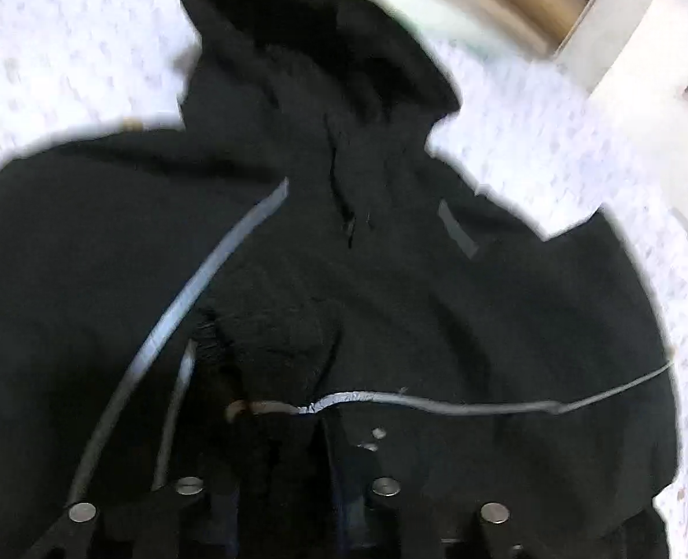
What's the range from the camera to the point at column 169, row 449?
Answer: 11.3 cm
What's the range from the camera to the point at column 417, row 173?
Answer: 26.7 cm
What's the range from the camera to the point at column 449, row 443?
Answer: 16.7 cm
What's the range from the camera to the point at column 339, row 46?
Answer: 28.7 cm
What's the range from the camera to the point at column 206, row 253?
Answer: 16.5 cm
